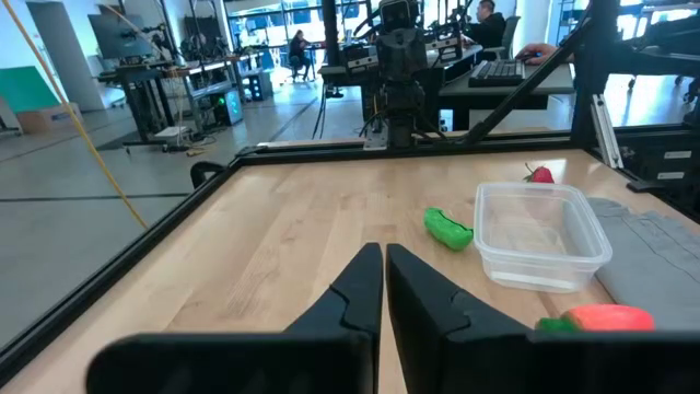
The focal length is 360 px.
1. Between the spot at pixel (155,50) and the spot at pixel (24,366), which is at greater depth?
The spot at pixel (155,50).
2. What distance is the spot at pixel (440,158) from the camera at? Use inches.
Roughly 29.0 in.
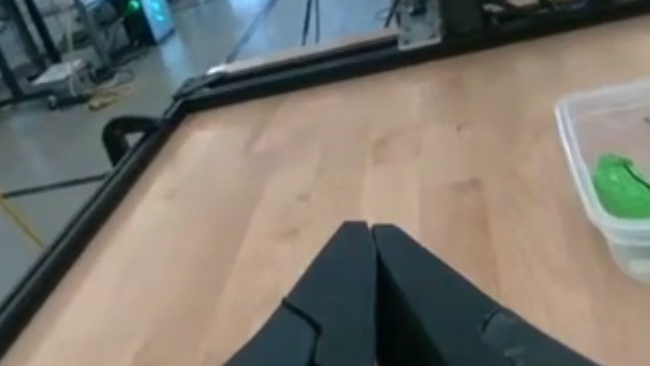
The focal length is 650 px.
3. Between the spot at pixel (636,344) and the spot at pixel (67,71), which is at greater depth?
The spot at pixel (67,71).
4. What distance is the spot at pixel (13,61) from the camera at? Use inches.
Roughly 184.8 in.
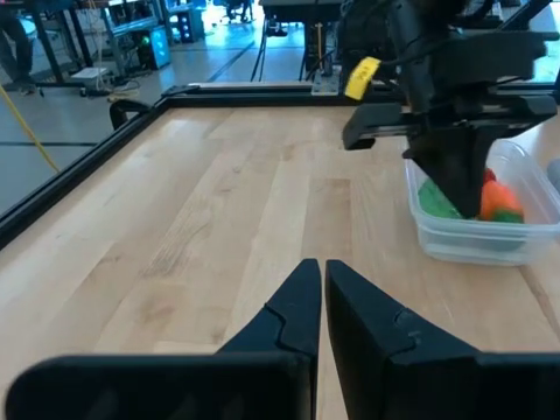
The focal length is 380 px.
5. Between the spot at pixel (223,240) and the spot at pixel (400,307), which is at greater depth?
The spot at pixel (223,240).
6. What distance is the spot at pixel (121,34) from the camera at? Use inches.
Roughly 157.1 in.
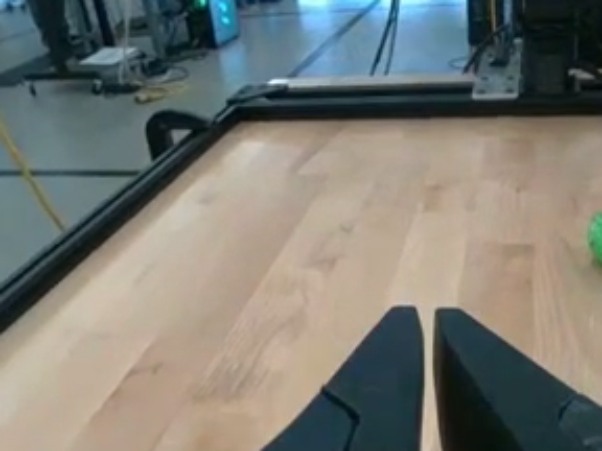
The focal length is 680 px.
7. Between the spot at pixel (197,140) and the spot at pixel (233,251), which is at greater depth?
The spot at pixel (197,140).
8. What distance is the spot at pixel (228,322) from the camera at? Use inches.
Roughly 17.6 in.
